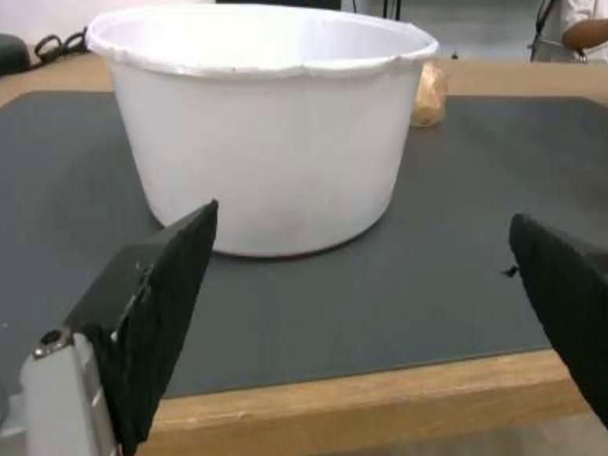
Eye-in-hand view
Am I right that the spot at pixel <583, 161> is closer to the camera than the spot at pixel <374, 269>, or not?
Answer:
No.
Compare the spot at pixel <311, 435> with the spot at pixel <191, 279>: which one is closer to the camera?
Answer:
The spot at pixel <191, 279>.
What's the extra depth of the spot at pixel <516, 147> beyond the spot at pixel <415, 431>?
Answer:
Approximately 21.2 cm.
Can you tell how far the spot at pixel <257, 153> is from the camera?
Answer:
Approximately 19.5 cm.
